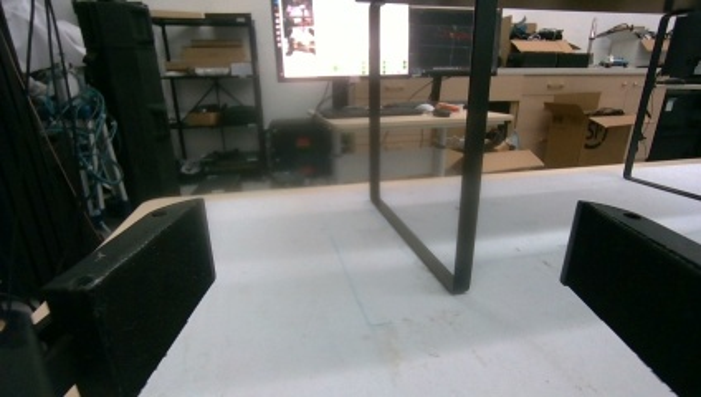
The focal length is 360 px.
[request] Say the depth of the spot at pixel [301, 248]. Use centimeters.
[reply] ~30 centimeters.
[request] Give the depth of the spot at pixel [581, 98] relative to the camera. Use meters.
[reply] ~2.82 meters.
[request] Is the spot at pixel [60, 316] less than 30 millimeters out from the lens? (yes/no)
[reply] No.
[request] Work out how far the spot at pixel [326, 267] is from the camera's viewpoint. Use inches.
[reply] ~11 inches.
